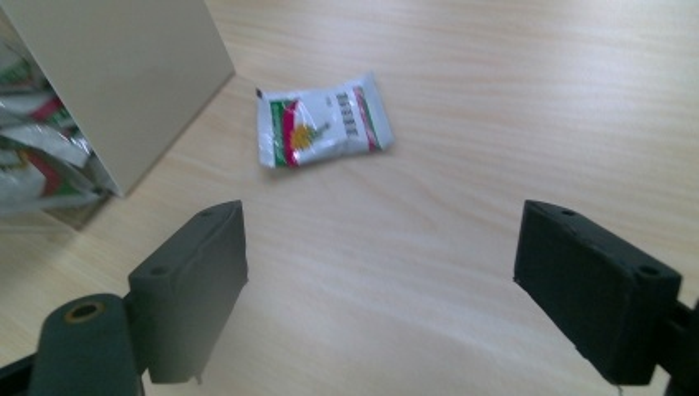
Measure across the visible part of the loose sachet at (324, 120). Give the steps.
Real size ≈ 8.1 cm
Edges: (258, 130), (384, 112)
Size in the image = √((384 - 258)² + (130 - 112)²) = 127 px
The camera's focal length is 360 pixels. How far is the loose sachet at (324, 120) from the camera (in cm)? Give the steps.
Distance = focal length × real size / size in the image = 360 × 8.1 / 127 = 23.0 cm
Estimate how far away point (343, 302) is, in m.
0.170
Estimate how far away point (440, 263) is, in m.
0.174
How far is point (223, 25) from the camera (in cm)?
31.7
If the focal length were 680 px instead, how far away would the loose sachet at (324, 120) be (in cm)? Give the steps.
Distance = focal length × real size / size in the image = 680 × 8.1 / 127 = 43.4 cm
